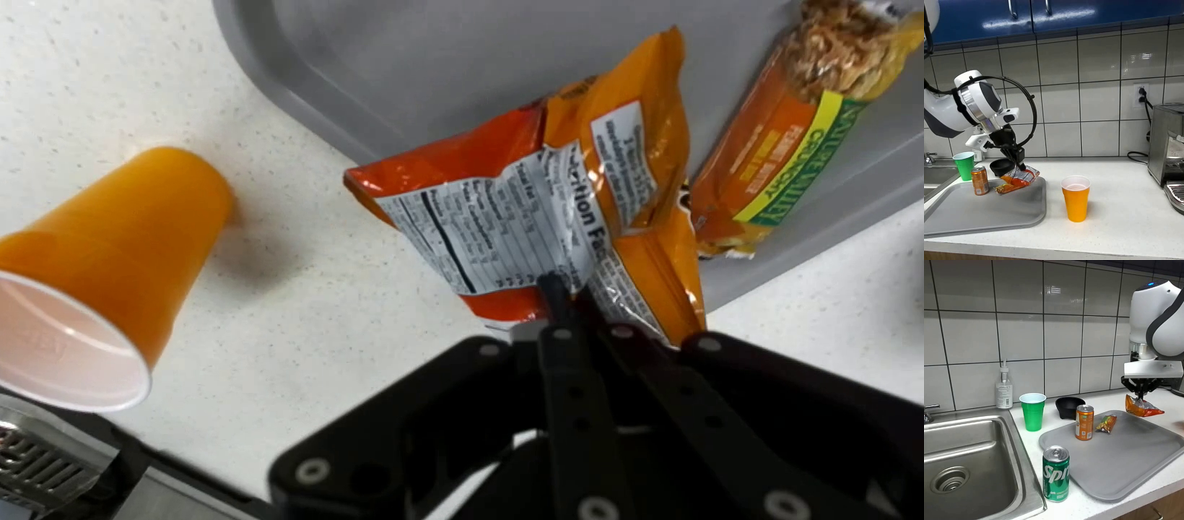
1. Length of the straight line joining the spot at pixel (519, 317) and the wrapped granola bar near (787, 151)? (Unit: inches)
5.6 in
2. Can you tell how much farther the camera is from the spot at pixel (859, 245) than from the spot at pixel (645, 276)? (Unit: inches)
5.4 in
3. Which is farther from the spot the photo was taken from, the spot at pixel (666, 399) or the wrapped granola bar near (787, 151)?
the wrapped granola bar near (787, 151)
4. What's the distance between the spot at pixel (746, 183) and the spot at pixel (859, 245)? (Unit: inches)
4.2 in
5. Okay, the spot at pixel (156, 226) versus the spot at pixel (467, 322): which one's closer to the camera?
the spot at pixel (156, 226)
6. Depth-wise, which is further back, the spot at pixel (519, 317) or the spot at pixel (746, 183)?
the spot at pixel (746, 183)
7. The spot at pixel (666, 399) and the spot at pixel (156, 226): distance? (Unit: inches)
9.4 in
